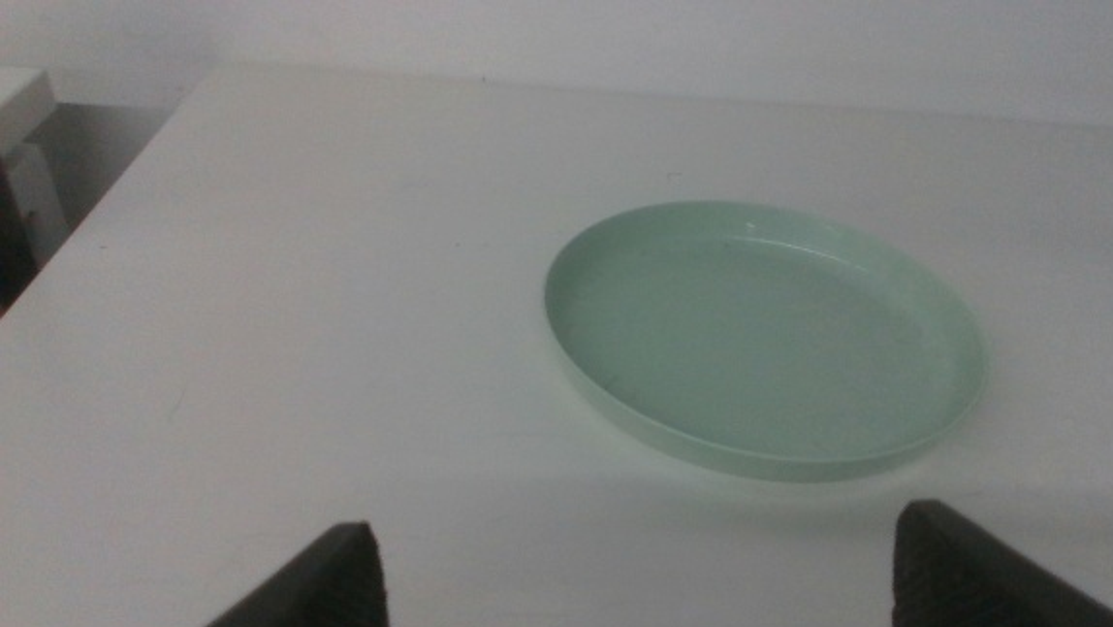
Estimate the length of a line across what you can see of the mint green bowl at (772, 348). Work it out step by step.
Actual size ≈ 18.1 cm
Opposite edges: (546, 303), (981, 382)
Size in the image = √((981 - 546)² + (382 - 303)²) = 442 px
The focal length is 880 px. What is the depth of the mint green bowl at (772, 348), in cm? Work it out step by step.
Distance from the camera = focal length × actual size / size in the image = 880 × 18.1 / 442 = 36.0 cm
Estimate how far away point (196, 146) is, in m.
0.489
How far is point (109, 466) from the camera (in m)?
0.296
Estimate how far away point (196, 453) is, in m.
0.304
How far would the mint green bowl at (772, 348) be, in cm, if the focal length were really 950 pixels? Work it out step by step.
Distance from the camera = focal length × actual size / size in the image = 950 × 18.1 / 442 = 38.9 cm
